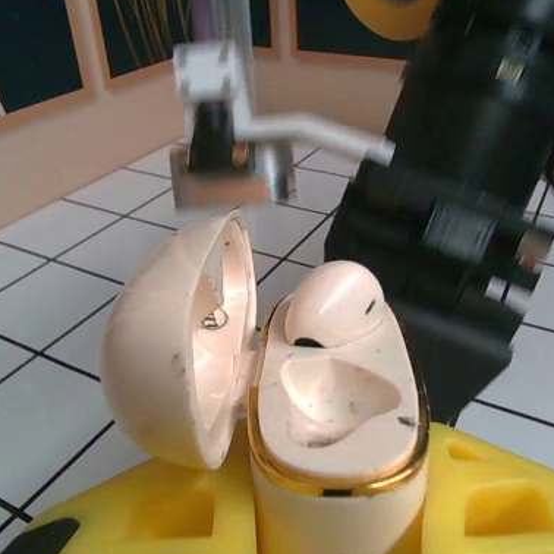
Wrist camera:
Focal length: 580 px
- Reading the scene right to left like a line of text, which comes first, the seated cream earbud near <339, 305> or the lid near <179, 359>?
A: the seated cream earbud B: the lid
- A: the seated cream earbud
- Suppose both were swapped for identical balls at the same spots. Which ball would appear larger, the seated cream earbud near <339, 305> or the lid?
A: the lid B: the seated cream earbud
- A: the lid
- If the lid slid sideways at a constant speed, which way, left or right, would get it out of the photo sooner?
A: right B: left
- B: left
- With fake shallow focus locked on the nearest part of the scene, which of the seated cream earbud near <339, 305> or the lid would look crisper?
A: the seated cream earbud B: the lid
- B: the lid
